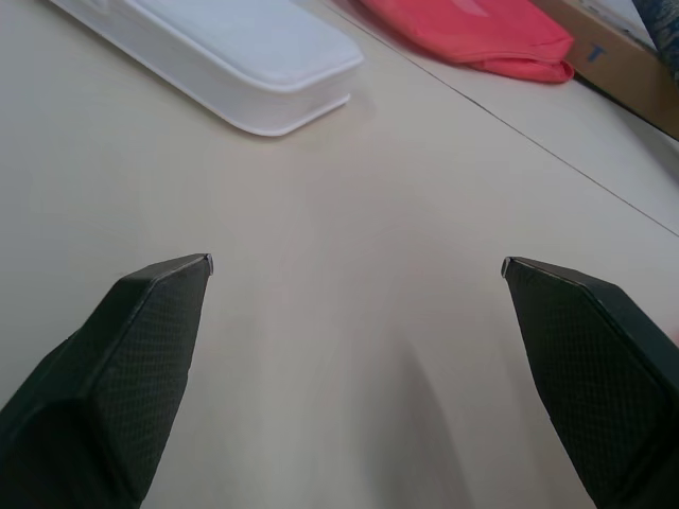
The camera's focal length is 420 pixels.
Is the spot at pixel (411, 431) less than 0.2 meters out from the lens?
Yes

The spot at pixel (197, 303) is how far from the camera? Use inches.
3.6 inches

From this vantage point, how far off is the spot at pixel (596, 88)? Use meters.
0.423 meters

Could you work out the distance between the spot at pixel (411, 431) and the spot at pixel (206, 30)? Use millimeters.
157 millimeters

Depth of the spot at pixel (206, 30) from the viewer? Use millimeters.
158 millimeters

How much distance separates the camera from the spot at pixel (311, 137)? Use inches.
7.7 inches

